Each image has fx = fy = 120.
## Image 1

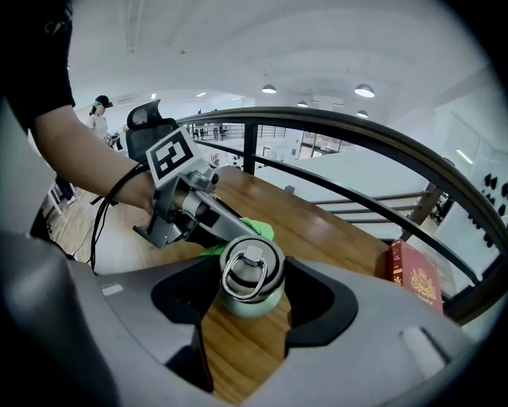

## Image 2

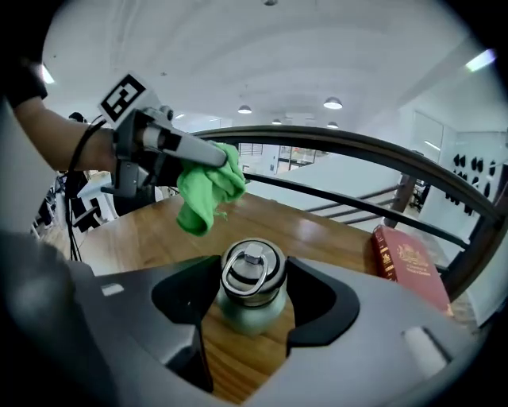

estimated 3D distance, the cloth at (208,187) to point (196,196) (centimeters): 2.1
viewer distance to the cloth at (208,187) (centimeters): 14.9
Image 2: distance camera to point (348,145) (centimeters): 30.7
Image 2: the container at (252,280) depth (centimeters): 7.2
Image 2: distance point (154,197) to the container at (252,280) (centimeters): 91.1
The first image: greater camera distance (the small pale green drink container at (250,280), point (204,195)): point (204,195)
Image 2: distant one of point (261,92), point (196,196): point (261,92)
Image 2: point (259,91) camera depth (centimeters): 352.6
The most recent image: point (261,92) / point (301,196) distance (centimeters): 428.1
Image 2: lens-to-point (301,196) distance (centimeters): 191.5
